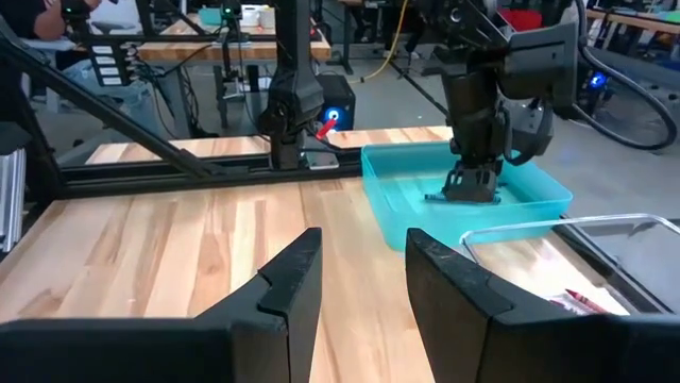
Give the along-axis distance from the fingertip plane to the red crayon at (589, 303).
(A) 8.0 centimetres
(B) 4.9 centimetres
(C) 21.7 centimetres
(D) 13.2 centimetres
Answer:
(C)
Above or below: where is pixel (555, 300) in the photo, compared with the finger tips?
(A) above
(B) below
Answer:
(B)
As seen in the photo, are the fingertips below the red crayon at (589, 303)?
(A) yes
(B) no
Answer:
(B)
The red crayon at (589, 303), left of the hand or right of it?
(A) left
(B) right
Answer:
(B)
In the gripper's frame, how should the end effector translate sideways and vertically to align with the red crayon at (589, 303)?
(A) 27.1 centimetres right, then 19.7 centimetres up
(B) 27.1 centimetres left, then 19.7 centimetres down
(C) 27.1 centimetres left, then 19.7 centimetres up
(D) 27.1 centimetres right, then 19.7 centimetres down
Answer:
(D)
